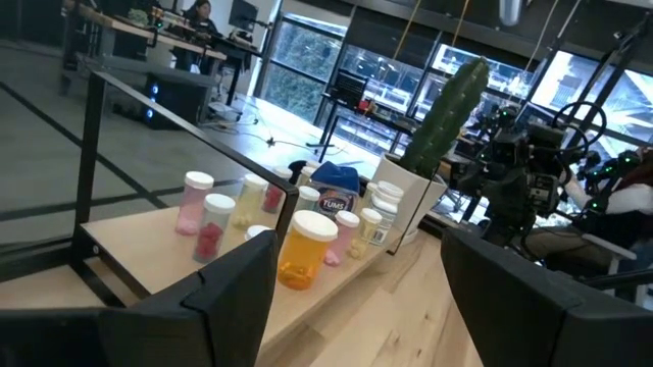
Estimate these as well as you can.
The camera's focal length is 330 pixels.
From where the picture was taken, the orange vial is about 30 centimeters away.
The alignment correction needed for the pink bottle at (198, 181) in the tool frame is 14 centimeters to the left and 5 centimeters down.
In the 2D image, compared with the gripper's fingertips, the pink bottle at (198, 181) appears higher.
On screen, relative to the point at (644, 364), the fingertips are higher.
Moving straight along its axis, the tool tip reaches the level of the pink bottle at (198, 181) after 20 centimeters.
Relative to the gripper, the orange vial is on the left.
